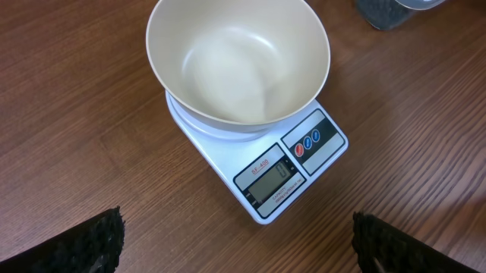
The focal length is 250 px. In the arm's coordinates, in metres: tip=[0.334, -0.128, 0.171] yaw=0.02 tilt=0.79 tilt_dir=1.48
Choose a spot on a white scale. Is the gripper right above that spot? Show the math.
White scale: at (269, 162)
Where the gripper would land: (222, 222)
Offset right in the picture ≈ 0.048 m
Offset up in the picture ≈ 0.063 m
Picture right, in the arm's axes = (cos(yaw), sin(yaw)) = (cos(0.02), sin(0.02)) = (1.000, 0.020)
Picture up, in the arm's axes = (-sin(yaw), cos(yaw)) = (-0.020, 1.000)
Move = offset right × picture right + offset up × picture up = 0.048 × (1.000, 0.020) + 0.063 × (-0.020, 1.000) = (0.047, 0.064) m
Target = tip + move = (0.334, -0.128) + (0.047, 0.064) = (0.381, -0.064) m
Length of the move = √(0.047² + 0.064²) = 0.079 m
Lined up (within 0.02 m)? 0.079 ≥ 0.02, so no
